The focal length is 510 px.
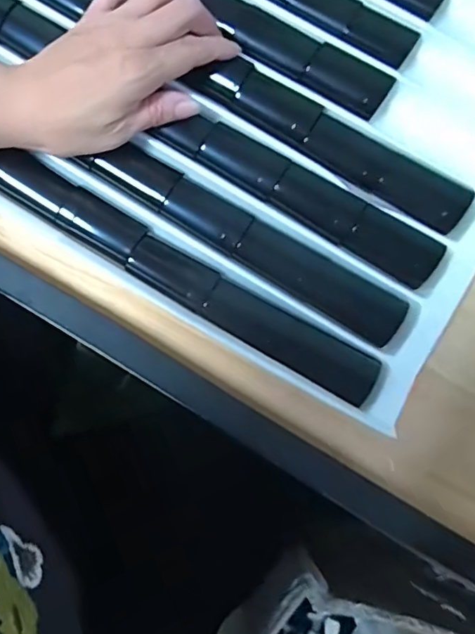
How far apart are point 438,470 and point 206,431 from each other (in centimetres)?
22.3

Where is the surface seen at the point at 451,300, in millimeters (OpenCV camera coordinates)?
(131, -14, 372)

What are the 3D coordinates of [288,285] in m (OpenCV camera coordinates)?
(0.029, -0.023, 0.357)

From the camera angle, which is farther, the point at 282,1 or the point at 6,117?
the point at 282,1

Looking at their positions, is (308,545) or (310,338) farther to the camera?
(308,545)

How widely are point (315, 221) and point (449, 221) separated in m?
0.088

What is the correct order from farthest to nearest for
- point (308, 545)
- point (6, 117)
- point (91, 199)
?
point (308, 545) → point (91, 199) → point (6, 117)

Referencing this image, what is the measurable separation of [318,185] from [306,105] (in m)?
0.060

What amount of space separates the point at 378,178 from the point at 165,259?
156mm

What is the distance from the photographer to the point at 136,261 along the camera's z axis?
0.337m

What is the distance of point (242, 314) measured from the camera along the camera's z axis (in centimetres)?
34.8

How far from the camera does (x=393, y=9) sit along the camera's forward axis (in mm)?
391

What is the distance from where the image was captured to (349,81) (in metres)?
0.379

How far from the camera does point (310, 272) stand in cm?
36.2

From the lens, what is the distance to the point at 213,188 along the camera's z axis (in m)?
0.353

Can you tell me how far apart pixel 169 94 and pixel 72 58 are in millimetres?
66

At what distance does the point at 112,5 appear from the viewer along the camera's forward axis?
314 millimetres

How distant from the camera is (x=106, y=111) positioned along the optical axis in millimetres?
299

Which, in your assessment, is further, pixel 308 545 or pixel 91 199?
pixel 308 545

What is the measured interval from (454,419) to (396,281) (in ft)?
0.312

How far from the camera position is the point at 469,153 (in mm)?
395

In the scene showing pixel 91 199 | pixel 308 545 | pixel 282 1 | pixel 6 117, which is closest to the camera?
pixel 6 117

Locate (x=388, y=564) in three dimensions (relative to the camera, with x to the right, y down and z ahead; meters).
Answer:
(0.111, 0.194, 0.461)
